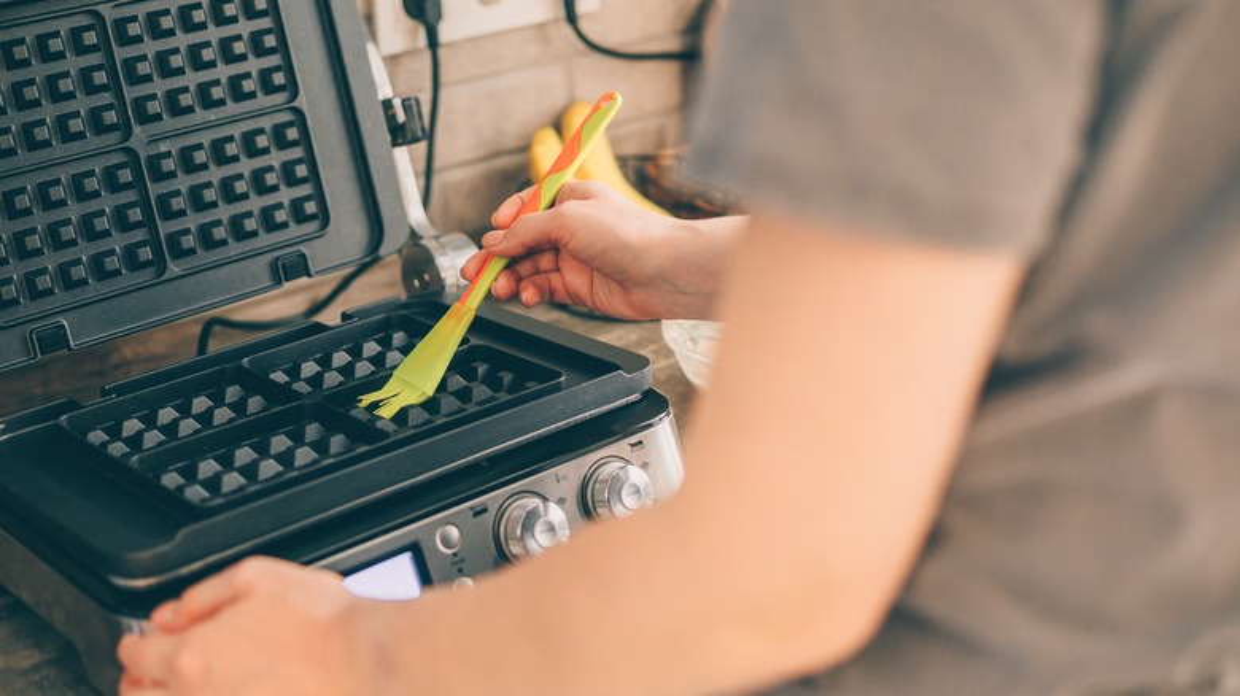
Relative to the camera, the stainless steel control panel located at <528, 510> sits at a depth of 0.986 metres.
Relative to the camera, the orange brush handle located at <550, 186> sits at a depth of 1.147 metres.
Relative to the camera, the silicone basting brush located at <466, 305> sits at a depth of 1.111 metres.
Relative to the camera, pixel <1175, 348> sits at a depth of 0.754 metres.
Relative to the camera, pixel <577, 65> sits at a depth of 1.474 metres.
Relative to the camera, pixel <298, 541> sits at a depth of 0.954 metres.
